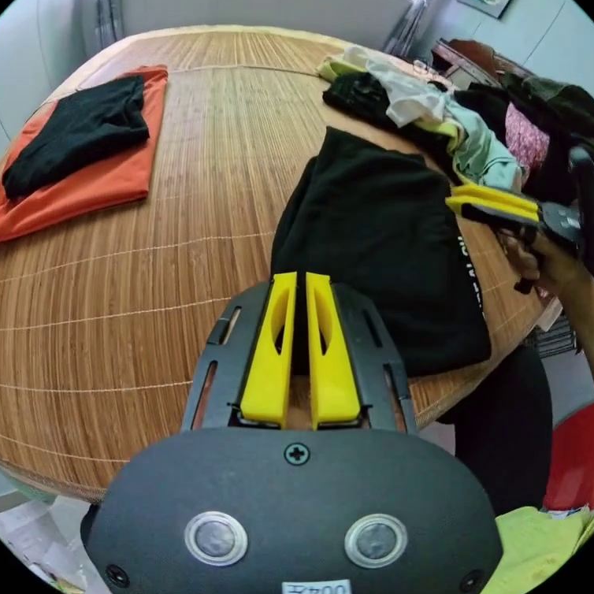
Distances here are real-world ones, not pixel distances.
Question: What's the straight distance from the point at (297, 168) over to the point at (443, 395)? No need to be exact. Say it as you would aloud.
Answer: Thirty-four centimetres.

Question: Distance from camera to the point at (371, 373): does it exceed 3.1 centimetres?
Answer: Yes.

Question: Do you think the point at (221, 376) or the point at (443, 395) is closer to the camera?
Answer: The point at (221, 376).

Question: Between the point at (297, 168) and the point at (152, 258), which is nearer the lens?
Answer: The point at (152, 258).

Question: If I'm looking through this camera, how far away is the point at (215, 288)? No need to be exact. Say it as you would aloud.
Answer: Twenty centimetres.

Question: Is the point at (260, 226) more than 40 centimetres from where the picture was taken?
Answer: No.

